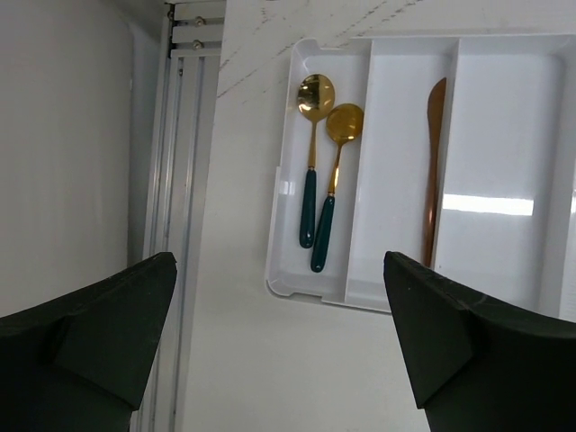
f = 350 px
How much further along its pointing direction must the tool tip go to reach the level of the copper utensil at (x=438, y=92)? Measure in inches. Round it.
10
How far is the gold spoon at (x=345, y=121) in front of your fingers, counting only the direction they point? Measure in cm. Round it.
23
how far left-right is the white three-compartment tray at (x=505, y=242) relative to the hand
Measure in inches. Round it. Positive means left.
-9
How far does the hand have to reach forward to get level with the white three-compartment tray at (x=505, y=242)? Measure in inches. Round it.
5
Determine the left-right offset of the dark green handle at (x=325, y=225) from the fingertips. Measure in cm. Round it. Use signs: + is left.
-4
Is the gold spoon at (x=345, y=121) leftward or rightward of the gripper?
right
